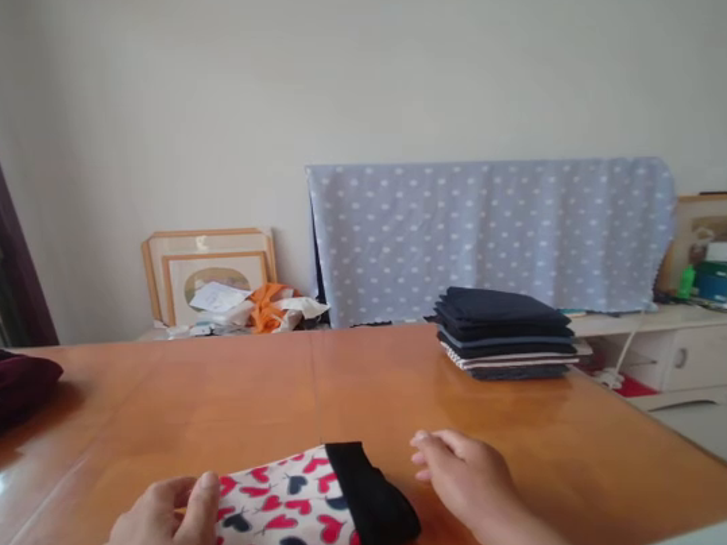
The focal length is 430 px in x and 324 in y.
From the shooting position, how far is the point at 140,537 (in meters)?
0.31

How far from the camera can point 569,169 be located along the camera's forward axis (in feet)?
5.13

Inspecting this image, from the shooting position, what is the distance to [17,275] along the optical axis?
1.39 meters

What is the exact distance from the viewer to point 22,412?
1.919 ft

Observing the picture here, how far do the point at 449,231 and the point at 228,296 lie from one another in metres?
0.87

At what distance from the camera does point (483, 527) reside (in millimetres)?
326

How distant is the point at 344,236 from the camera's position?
146.5cm

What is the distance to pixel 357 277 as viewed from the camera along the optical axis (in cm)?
151.6

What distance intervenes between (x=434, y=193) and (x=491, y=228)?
272mm

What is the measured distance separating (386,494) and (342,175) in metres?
1.23

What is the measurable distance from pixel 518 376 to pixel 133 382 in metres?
0.66

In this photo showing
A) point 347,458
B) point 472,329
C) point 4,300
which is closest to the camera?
point 347,458

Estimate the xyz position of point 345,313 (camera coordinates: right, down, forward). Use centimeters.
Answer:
(-6.9, 20.0, 154.8)

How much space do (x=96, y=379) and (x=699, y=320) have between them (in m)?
2.08

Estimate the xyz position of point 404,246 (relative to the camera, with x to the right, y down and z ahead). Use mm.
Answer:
(141, -120, 1527)

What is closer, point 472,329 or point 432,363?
point 472,329

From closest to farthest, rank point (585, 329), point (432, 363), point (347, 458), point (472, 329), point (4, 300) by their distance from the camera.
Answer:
point (347, 458) → point (472, 329) → point (432, 363) → point (4, 300) → point (585, 329)

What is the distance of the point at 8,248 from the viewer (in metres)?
1.33

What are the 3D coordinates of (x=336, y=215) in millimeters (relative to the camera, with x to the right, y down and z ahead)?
(-92, -245, 1417)

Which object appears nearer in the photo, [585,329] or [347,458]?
[347,458]

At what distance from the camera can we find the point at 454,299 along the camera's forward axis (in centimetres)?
76.1

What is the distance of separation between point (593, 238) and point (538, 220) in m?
0.24
